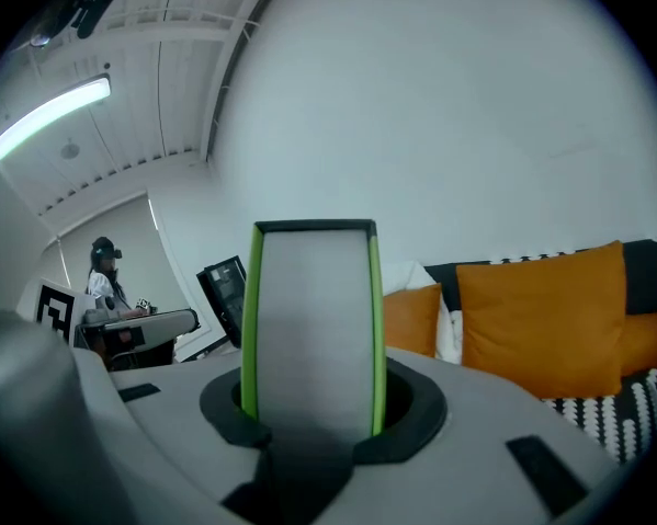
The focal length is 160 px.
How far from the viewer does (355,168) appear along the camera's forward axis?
0.636 m

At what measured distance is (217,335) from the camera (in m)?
1.910

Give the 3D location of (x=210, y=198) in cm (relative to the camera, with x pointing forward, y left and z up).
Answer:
(190.5, 164.0, 88.3)

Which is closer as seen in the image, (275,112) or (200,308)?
(275,112)

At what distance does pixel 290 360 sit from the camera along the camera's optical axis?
0.062 m

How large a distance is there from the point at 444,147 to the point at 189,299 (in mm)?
2697

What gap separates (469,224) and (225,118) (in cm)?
219.9

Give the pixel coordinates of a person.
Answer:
(104, 271)

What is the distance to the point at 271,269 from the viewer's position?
0.229 ft

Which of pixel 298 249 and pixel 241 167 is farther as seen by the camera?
pixel 241 167

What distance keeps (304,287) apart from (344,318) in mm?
21

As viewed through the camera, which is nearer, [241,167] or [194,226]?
[241,167]

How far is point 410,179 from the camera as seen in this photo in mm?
511

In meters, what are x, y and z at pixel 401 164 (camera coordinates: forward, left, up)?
(0.507, -0.261, 0.342)

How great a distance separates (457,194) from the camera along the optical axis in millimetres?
423

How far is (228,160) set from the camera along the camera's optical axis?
57.73 inches

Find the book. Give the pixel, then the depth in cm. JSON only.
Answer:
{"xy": [313, 320], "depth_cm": 6.6}

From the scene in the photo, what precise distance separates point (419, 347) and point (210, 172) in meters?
2.927

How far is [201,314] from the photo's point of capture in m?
1.814
